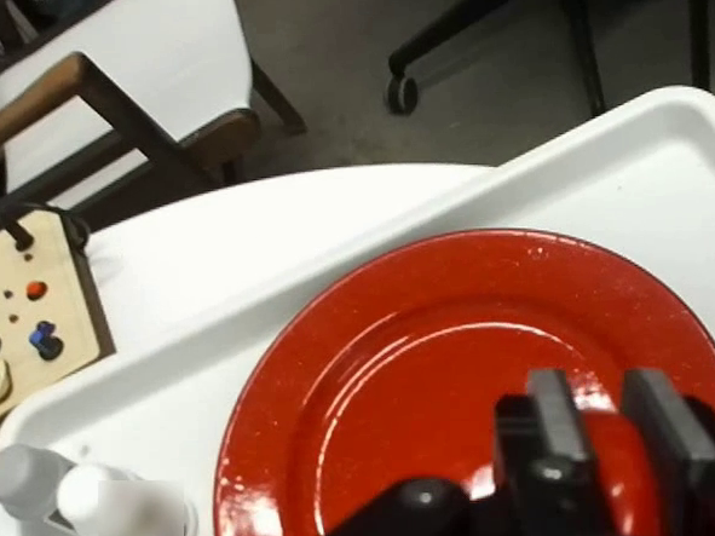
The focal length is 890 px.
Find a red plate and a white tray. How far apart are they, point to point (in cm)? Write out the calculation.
Red plate: pixel (482, 305), depth ≈ 48.7 cm
White tray: pixel (653, 184), depth ≈ 51.4 cm
Offset in the image plane ≈ 12.3 cm
Depth offset = 51.4 − 48.7 = 2.7 cm
Straight-line distance = √(offset in the image plane² + depth offset²) = √(12.3² + 2.7²) = 12.6 cm
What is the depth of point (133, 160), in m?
1.179
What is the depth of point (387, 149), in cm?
178.4
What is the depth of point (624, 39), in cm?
171.8
